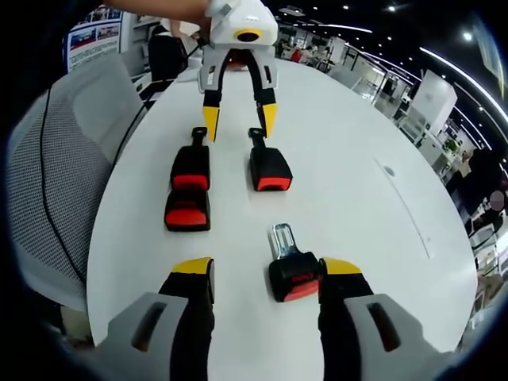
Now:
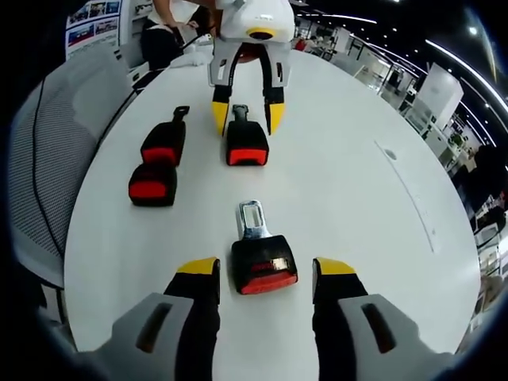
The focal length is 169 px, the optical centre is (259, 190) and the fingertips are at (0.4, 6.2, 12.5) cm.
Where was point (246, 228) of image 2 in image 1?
[281, 248]
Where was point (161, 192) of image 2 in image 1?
[200, 219]
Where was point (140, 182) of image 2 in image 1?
[177, 210]
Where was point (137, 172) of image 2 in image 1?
[172, 200]
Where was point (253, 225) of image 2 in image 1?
[285, 245]
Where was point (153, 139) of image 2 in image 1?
[181, 165]
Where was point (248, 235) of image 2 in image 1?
[283, 254]
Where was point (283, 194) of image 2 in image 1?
[306, 216]
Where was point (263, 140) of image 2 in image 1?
[285, 168]
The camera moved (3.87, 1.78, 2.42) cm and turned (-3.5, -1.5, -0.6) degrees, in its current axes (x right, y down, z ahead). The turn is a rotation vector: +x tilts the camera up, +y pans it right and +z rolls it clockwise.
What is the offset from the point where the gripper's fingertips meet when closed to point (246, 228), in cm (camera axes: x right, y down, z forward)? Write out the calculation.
In image 1: (281, 248)
Lens distortion: small
Corrected for the turn = (281, 248) rotated by (3.5, 1.5, 0.6) degrees = (285, 237)
Disparity in x = 285 - 246 = 39 px
Pixels from centre = 285 - 259 = 26 px
Depth = (focal length × move right - pixels from centre × move ahead) / disparity = (169 × 3.87 - 26 × 2.42) / 39 = (654.03 - 62.92) / 39 = 591.11 / 39 = 15.2 cm
Right of the camera ≈ -1.2 cm
Down from the camera ≈ 3.6 cm
From the fingertips = (right, down, depth) - fingertips = (-1.2, 3.6, 15.2) - (0.4, 6.2, 12.5) = (-1.6, -2.6, 2.7) cm
Would closing now pinch that exact spot? no
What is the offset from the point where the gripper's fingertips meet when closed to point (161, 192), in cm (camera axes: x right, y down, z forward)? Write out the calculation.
In image 1: (200, 219)
Lens distortion: too large to triangulate
Depth ≈ 14.2 cm
Right of the camera ≈ -9.3 cm
Down from the camera ≈ 0.2 cm
From the fingertips = (right, down, depth) - fingertips = (-9.3, 0.2, 14.2) - (0.4, 6.2, 12.5) = (-9.7, -6.0, 1.7) cm
Would closing now pinch that exact spot? no
